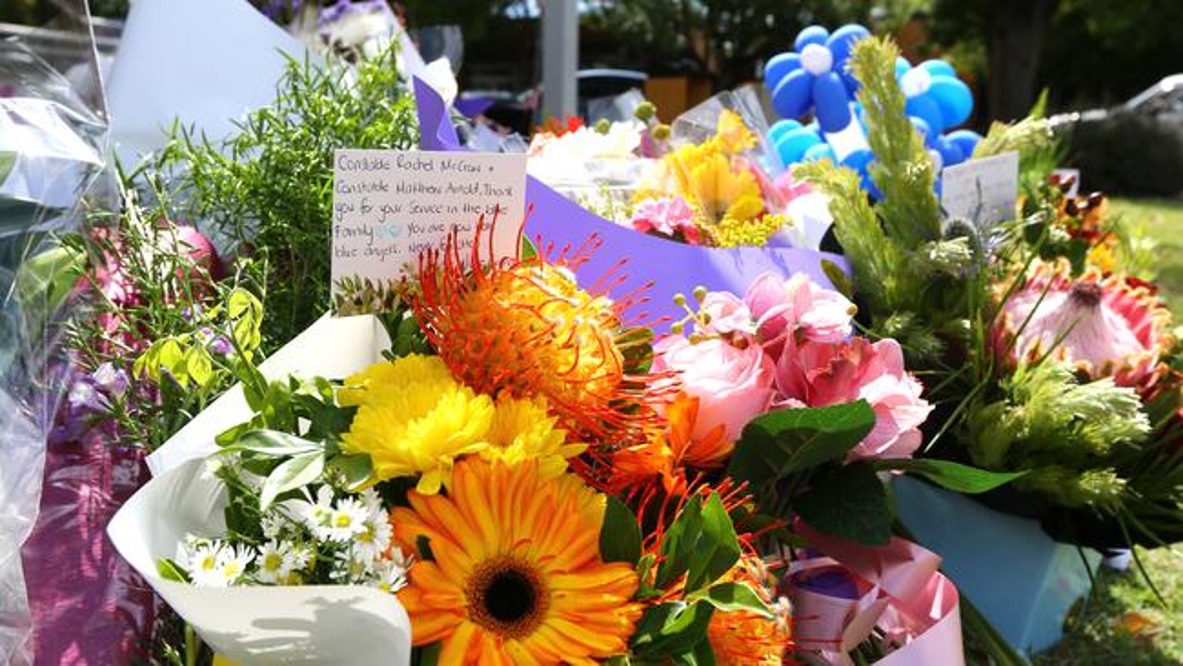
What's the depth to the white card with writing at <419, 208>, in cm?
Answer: 83.4 cm
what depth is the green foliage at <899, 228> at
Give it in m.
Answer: 1.117 m
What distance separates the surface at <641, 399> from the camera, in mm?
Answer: 807 mm
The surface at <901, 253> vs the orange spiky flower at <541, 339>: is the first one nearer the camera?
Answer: nope
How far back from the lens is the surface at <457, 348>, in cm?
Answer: 77.3 cm
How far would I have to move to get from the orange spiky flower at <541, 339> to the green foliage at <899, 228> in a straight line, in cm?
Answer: 41.2 cm
